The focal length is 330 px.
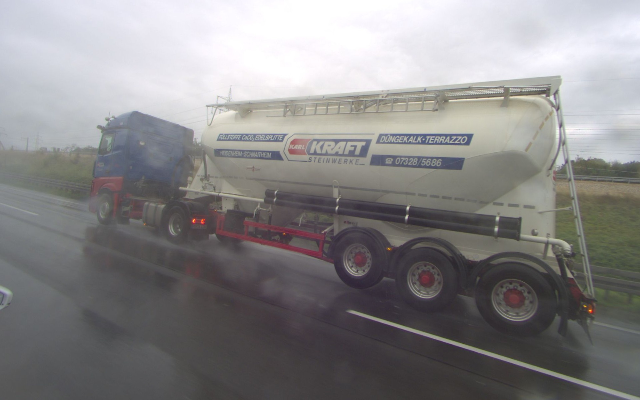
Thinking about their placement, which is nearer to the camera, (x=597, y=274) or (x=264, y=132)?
(x=597, y=274)

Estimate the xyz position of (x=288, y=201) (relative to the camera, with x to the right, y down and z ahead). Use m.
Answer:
(-0.74, -0.17, 7.41)

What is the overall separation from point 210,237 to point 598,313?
761cm

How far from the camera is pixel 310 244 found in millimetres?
8718

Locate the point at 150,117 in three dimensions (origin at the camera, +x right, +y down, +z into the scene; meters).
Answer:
(-5.35, -2.74, 10.27)

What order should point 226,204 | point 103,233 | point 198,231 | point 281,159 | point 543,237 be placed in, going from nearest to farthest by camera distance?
point 543,237
point 281,159
point 198,231
point 226,204
point 103,233

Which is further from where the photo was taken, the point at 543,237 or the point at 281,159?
the point at 281,159

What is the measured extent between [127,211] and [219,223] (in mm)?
3947

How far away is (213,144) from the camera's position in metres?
9.09

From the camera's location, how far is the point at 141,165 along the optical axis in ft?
33.3

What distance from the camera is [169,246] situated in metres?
8.34

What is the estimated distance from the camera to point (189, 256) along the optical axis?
7912 mm

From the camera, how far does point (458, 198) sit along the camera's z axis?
5500 millimetres

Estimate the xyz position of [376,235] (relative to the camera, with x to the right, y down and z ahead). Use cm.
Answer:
(109, 50, 653)

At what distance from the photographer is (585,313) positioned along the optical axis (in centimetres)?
451

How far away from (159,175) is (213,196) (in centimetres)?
263

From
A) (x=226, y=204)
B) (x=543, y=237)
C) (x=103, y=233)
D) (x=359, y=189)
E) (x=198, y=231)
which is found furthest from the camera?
(x=103, y=233)

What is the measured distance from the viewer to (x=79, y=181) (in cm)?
3153

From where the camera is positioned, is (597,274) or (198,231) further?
(198,231)

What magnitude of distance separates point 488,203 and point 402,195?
55.3 inches

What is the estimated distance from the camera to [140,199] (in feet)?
33.4

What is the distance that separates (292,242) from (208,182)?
11.9ft

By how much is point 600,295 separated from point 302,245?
5615 mm
